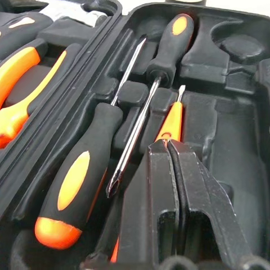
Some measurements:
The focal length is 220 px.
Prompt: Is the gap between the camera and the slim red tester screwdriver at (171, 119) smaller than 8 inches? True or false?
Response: true

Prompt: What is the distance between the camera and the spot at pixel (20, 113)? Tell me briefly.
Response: The depth is 5.5 inches.

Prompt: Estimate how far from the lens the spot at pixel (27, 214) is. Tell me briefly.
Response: The spot at pixel (27, 214) sits about 4.3 inches away.

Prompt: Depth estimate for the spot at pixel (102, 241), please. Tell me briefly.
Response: About 4.1 inches from the camera.

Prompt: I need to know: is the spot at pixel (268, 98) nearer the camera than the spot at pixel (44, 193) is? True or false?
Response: false

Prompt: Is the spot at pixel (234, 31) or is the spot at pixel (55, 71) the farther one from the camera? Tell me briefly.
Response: The spot at pixel (234, 31), I'd say.

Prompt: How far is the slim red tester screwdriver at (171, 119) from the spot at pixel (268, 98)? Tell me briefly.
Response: 2.7 inches or so.

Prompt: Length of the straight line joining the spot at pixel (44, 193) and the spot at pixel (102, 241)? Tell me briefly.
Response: Close to 1.5 inches.

